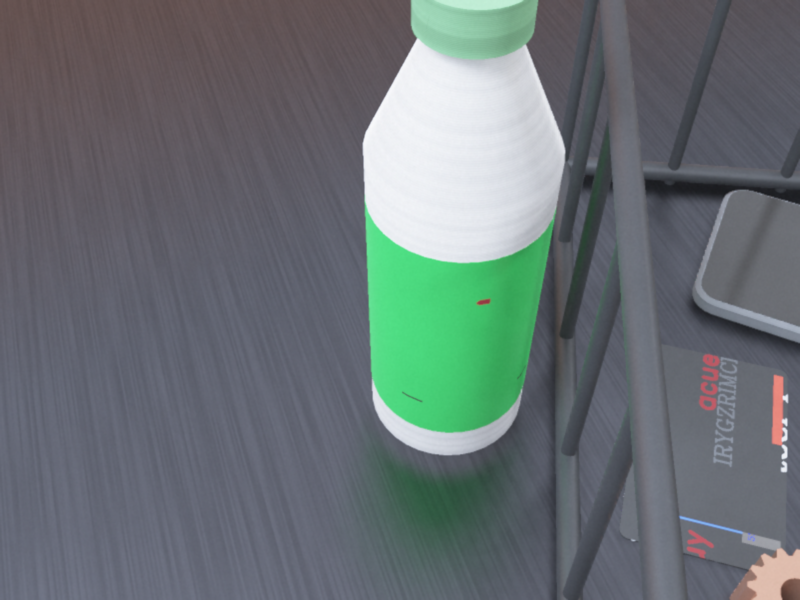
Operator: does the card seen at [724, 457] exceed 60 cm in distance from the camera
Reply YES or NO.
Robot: NO
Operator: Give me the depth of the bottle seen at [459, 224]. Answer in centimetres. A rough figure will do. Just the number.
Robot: 23
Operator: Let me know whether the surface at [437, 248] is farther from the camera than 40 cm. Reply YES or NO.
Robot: NO
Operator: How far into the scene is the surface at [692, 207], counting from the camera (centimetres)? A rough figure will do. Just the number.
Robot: 40
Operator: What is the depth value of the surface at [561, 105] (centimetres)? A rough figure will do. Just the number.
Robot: 45
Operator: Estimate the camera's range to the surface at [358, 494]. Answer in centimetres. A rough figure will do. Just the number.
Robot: 31
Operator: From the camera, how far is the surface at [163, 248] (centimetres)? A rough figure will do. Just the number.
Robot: 39
